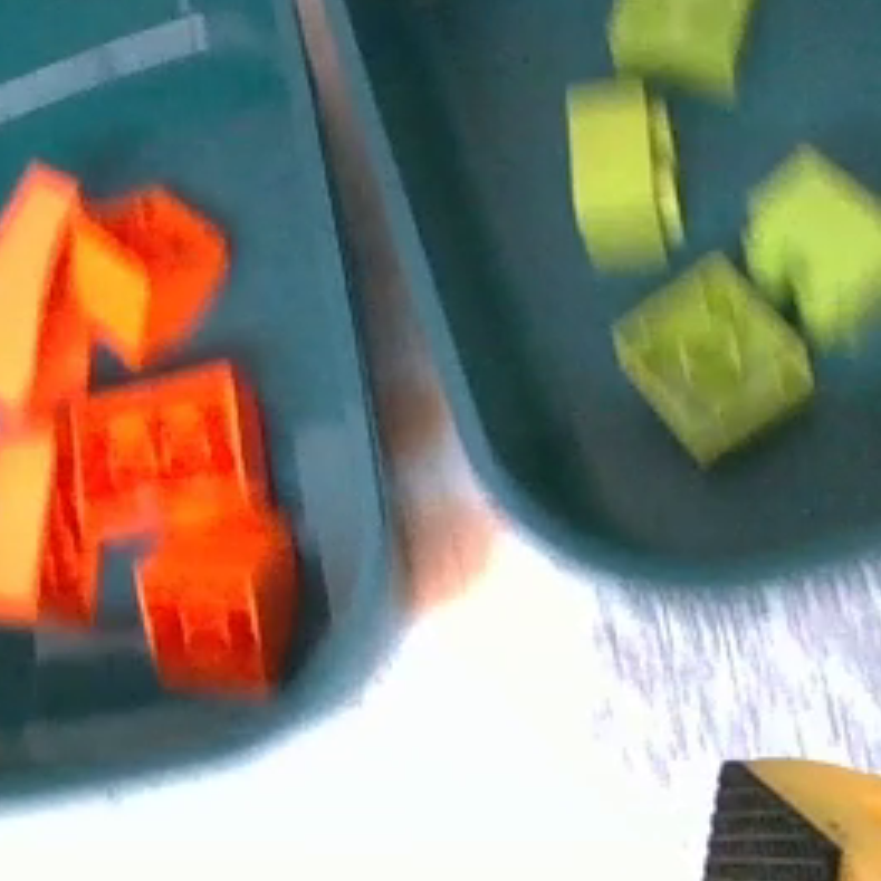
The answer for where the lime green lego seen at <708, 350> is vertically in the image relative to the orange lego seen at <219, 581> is up.
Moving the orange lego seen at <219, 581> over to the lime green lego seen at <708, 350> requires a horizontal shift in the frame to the right.
